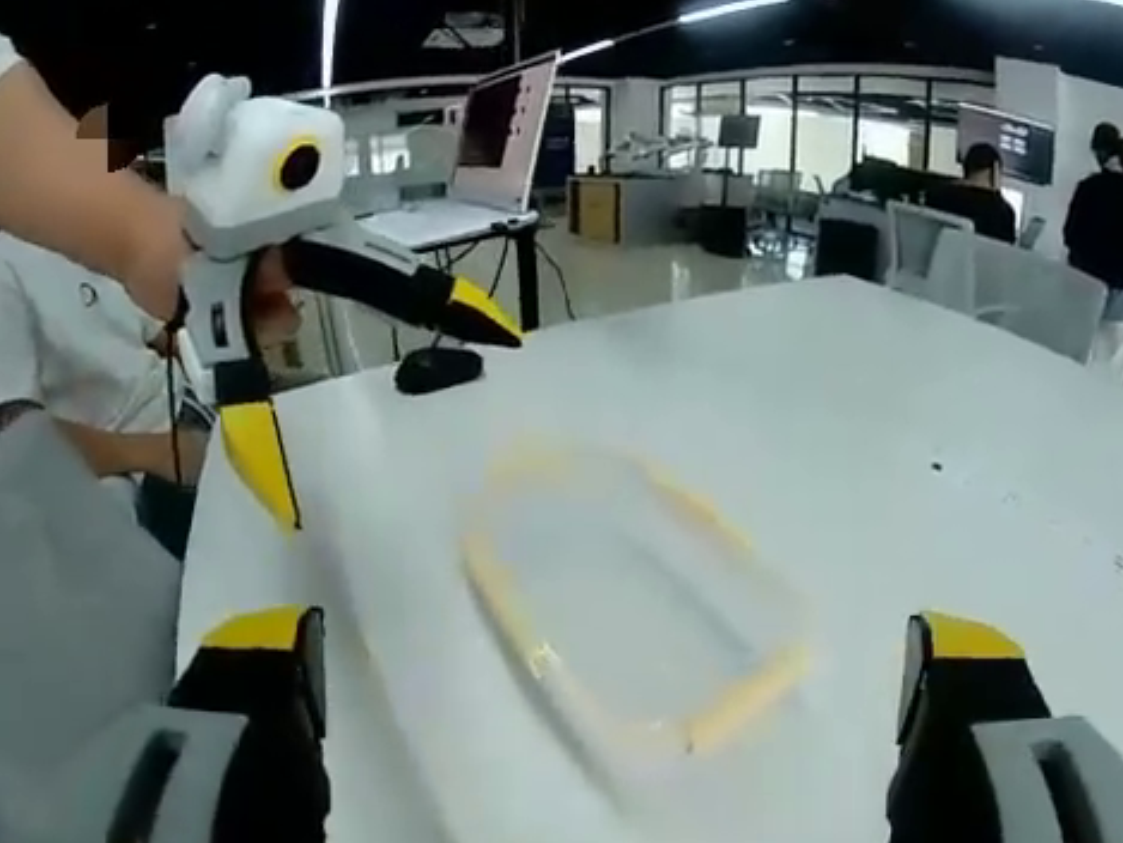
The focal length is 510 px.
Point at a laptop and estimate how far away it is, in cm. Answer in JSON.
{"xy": [475, 168], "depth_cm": 79.1}
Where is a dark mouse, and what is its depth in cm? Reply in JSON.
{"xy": [434, 370], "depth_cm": 52.6}
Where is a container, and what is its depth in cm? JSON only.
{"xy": [628, 587], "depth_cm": 28.5}
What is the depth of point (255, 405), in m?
0.155
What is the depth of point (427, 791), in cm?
15.9
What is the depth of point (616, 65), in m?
5.496
